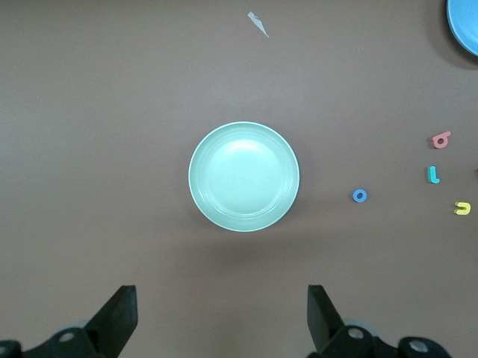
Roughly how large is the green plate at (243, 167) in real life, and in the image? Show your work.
Real size ≈ 19.7 cm
Edge pixels: (244, 121), (244, 231)
Size in pixels = 231 − 121 = 110 px
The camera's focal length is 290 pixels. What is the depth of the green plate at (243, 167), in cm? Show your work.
Distance = focal length × real size / size in pixels = 290 × 19.7 / 110 = 51.9 cm
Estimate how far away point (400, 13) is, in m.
0.496
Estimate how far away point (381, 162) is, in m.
0.529
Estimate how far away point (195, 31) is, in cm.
51.0
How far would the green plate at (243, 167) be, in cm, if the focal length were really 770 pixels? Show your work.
Distance = focal length × real size / size in pixels = 770 × 19.7 / 110 = 137.9 cm
